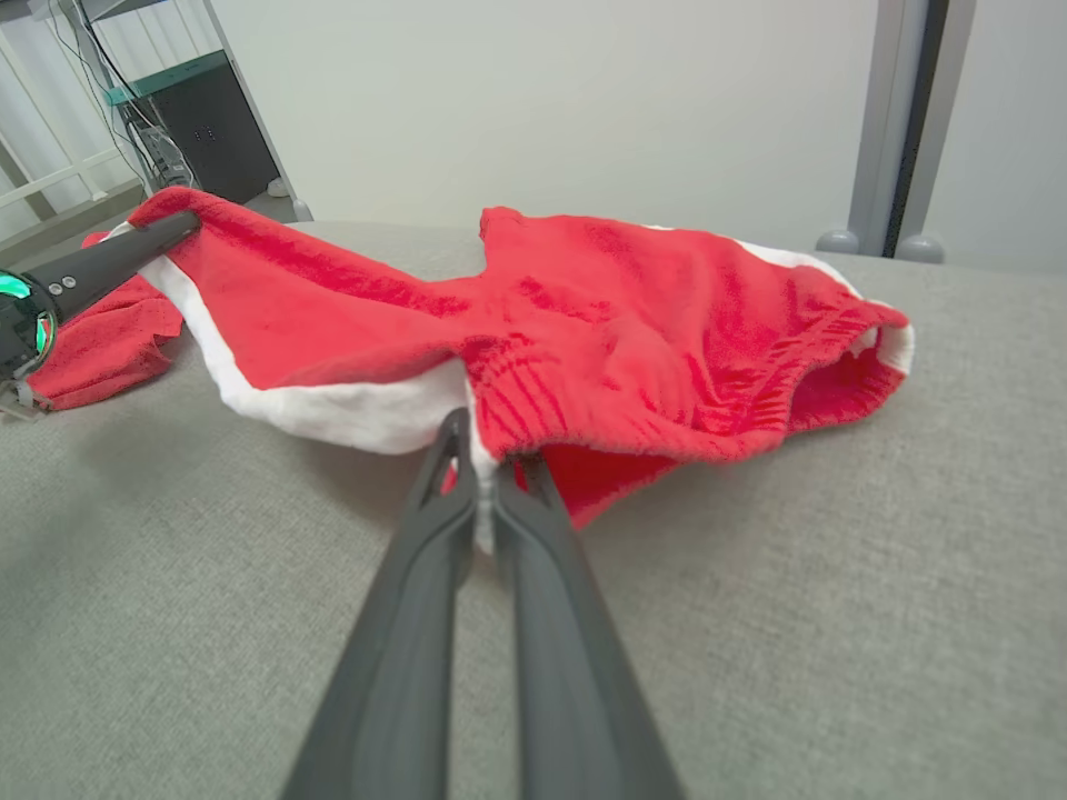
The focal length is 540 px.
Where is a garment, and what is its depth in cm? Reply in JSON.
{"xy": [595, 307], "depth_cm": 25.3}
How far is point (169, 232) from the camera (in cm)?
26.0
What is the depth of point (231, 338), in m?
0.227
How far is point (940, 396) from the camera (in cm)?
19.7
